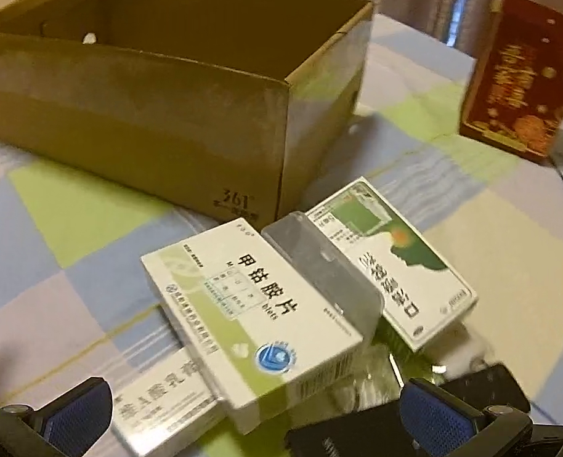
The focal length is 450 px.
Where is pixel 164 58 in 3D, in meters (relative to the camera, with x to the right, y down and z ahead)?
(-0.070, -0.107, 0.266)

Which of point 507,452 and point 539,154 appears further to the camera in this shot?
point 539,154

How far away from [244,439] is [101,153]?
249 mm

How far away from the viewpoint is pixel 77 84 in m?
0.309

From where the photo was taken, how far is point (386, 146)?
0.440 m

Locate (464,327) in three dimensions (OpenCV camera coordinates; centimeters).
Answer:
(12.4, 6.5, 28.9)

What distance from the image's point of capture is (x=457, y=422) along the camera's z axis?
3.81 inches

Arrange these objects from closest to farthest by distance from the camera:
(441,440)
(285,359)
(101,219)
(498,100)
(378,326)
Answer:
(441,440), (285,359), (378,326), (101,219), (498,100)

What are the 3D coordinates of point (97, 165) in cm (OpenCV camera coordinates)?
(-15.4, -5.5, 36.5)

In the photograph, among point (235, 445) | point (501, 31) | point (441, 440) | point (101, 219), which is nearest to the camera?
point (441, 440)

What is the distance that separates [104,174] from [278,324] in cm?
22.7

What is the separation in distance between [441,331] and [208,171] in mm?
187

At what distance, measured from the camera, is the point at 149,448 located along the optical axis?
19.9cm

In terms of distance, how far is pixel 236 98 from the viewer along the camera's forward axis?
26.8 cm

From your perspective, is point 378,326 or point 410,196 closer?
point 378,326

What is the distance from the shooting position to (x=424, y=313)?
0.256 metres

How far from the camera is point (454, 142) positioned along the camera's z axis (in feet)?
1.513

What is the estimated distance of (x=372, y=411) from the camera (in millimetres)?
205

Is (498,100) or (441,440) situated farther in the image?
(498,100)

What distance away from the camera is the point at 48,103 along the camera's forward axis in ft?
1.107

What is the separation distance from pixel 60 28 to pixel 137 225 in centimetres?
28.8

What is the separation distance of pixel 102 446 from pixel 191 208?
19.4 cm

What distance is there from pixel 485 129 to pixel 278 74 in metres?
0.232
